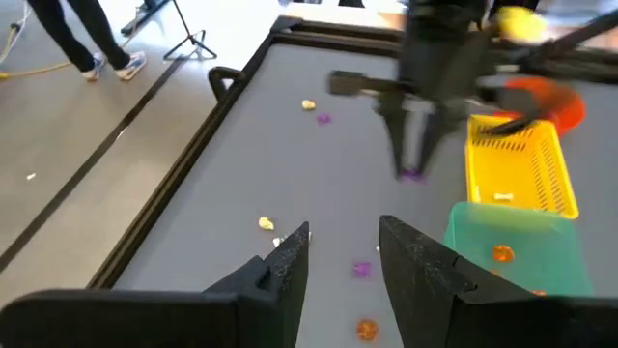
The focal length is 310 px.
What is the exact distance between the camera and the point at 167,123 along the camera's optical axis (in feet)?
6.065

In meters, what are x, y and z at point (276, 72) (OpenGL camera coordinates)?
(-0.072, 0.213, -0.638)

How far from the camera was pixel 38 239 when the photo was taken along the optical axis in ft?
4.833

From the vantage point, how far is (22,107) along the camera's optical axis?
6.817 feet

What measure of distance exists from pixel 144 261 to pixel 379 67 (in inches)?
20.93

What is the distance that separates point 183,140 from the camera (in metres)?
1.750

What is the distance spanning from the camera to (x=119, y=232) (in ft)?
4.758

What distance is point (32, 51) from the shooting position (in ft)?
8.149

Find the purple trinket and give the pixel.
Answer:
[411,174]

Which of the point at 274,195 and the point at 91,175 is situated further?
the point at 91,175

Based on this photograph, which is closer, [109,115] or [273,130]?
[273,130]

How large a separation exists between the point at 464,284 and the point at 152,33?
2978 mm

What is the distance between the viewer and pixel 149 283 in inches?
16.14

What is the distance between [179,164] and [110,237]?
121.7 cm

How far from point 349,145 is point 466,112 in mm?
260

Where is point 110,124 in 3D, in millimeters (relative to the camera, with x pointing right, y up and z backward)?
(-1227, 324, -1892)

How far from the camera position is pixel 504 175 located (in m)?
0.452

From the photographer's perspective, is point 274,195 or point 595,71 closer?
point 274,195
